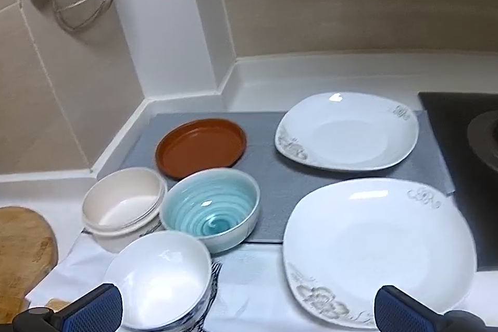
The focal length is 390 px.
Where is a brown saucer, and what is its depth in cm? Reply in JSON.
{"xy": [197, 146], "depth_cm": 63.4}
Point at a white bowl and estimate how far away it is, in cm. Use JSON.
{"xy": [162, 273], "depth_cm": 40.9}
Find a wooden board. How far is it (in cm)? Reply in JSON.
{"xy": [5, 251], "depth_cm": 50.8}
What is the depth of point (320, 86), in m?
0.738
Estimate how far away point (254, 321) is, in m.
0.380
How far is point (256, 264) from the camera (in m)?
0.437
